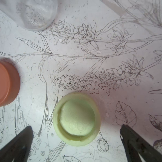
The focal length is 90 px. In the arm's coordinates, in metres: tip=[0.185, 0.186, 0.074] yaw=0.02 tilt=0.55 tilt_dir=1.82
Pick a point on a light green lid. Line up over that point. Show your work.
Light green lid: at (76, 119)
Going straight down, the gripper lands at: (82, 114)
Error right in the image ≈ -0.010 m
Error up in the image ≈ -0.009 m
Image right, in the arm's axes = (cos(yaw), sin(yaw)) = (cos(0.02), sin(0.02)) = (1.000, 0.020)
Image up, in the arm's axes = (-sin(yaw), cos(yaw)) = (-0.020, 1.000)
Move = error right · image right + error up · image up = -0.010 · (1.000, 0.020) + (-0.009) · (-0.020, 1.000) = (-0.010, -0.009) m
Target = tip + move = (0.185, 0.186) + (-0.010, -0.009) = (0.175, 0.177) m
Distance to move = √((-0.010)² + (-0.009)²) = 0.013 m
Lined up already (within 0.02 m)? 0.013 < 0.02, so yes
